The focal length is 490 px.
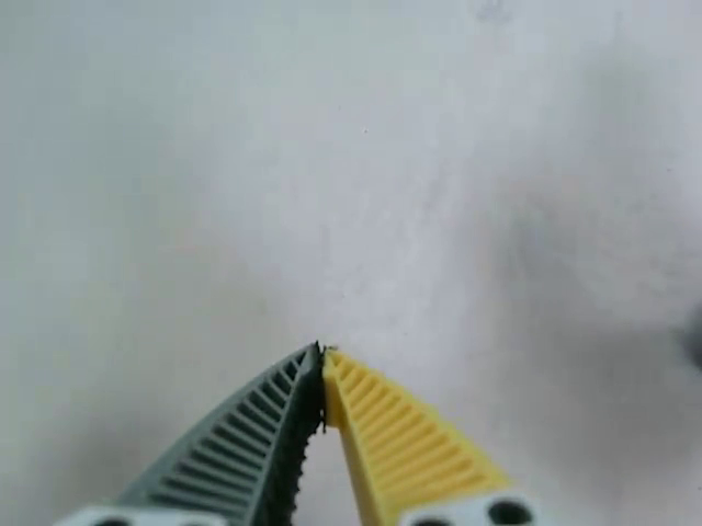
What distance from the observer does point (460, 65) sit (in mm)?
247

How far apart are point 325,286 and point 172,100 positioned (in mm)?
122

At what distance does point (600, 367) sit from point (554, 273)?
41mm

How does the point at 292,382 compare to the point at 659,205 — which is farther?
the point at 659,205

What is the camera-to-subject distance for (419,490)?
8.4 centimetres

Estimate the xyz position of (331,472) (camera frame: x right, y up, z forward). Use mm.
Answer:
(-8, -77, 184)

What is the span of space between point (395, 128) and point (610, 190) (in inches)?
3.95

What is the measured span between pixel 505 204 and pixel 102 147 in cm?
18.7

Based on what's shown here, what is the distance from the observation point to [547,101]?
0.238m

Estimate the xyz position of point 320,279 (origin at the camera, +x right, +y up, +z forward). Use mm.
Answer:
(-14, -6, 209)

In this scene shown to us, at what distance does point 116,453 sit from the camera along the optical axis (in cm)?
18.6

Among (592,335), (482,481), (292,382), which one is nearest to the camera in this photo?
(482,481)

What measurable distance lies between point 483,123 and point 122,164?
169 millimetres

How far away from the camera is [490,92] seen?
0.788ft

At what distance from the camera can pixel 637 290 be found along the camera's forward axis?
8.07 inches

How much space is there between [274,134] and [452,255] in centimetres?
10.1

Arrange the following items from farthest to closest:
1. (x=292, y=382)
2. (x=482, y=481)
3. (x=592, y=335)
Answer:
1. (x=592, y=335)
2. (x=292, y=382)
3. (x=482, y=481)

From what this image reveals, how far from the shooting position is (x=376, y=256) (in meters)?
0.214

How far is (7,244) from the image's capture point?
21.7cm

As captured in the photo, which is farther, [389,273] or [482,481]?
[389,273]

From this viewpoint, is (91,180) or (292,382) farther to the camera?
(91,180)

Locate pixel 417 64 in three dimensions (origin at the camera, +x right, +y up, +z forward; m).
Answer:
(0.032, 0.101, 0.248)

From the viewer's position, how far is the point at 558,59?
0.247 metres
